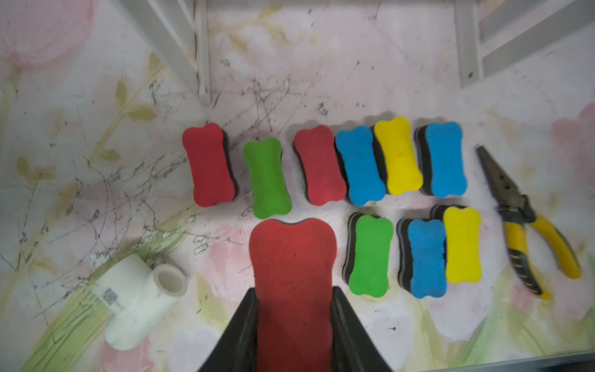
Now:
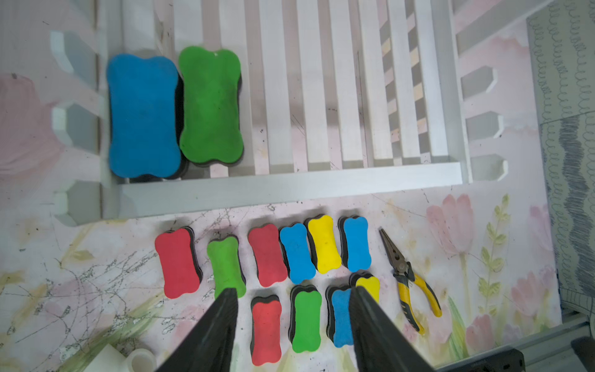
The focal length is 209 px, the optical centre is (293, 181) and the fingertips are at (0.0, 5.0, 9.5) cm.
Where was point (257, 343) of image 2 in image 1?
[302, 278]
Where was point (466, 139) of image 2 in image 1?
out of view
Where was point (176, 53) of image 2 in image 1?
out of view
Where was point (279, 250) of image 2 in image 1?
[335, 160]
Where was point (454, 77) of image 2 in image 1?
out of view
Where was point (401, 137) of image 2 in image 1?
out of view
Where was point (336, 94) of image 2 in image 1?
out of view
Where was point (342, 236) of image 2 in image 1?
[422, 151]
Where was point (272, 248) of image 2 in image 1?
[325, 155]
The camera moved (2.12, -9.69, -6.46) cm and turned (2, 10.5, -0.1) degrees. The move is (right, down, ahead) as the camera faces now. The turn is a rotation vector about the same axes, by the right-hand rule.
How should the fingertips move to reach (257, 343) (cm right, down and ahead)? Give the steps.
Same point in image 1: (302, 278)
Lens distortion: small, but non-square pixels can throw off triangulation
Estimated depth ≈ 25.9 cm
Right of the camera ≈ -4.5 cm
Down from the camera ≈ 18.9 cm
Offset = (right, down, depth) - fingertips = (-4.5, 18.9, 25.9) - (0.0, 5.0, 9.5) = (-4.5, 13.9, 16.4) cm
Between the fingers? no
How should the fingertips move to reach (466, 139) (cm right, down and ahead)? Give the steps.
Same point in image 1: out of view, so can't triangulate
Estimated depth ≈ 19.1 cm
Right of the camera ≈ 15.9 cm
Down from the camera ≈ -3.5 cm
Offset = (right, down, depth) - fingertips = (15.9, -3.5, 19.1) - (0.0, 5.0, 9.5) = (15.9, -8.5, 9.6) cm
Between the fingers? no
